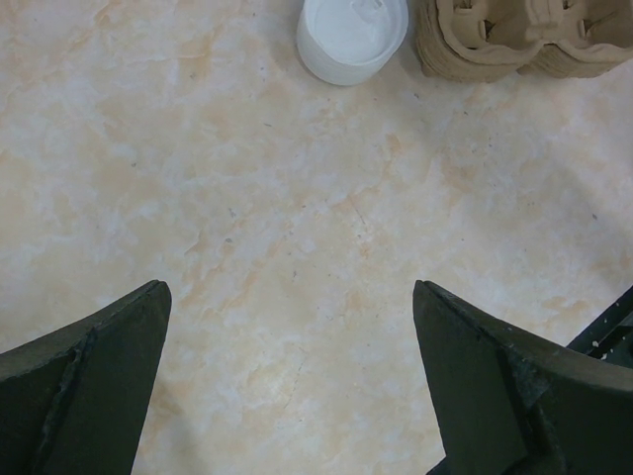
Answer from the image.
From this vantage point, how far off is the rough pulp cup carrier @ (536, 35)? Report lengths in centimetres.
39.5 centimetres

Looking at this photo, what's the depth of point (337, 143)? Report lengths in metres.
0.421 metres

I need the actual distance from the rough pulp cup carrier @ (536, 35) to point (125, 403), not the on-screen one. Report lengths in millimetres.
441 millimetres

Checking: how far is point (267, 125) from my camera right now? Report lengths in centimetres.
40.7 centimetres

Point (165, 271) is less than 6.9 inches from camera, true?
no

